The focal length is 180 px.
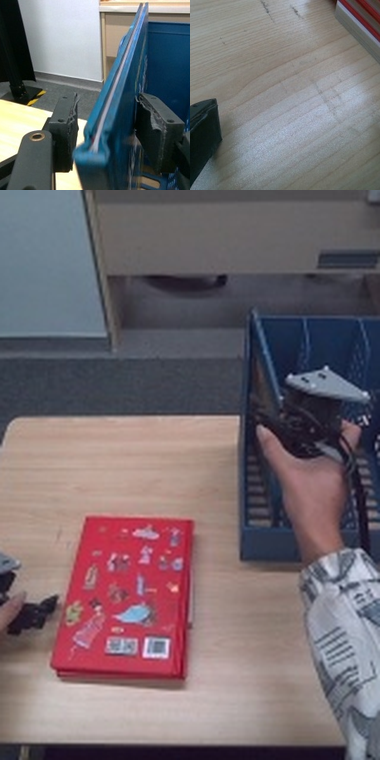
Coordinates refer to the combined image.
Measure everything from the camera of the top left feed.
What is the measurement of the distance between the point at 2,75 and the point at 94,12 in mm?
973

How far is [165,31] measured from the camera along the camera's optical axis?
0.221 m

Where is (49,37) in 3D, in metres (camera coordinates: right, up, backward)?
(-0.405, 0.508, -1.588)

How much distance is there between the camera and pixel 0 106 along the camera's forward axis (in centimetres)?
55.6

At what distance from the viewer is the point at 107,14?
1.310 metres

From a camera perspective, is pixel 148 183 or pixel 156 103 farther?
pixel 148 183

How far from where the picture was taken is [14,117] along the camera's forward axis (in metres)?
0.508

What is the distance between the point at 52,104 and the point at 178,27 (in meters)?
1.425

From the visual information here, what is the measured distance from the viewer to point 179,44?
22.2 cm

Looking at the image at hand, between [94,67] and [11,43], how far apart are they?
702mm

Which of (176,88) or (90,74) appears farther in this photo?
(90,74)

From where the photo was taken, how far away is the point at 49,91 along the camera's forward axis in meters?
1.712

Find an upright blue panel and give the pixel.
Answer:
[115, 104]

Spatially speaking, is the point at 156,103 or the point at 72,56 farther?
the point at 72,56

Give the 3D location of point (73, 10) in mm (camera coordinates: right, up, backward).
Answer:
(-164, 643, -1361)

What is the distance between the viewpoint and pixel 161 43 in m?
0.230

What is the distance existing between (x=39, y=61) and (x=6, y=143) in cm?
149.1

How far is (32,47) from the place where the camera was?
1731 mm
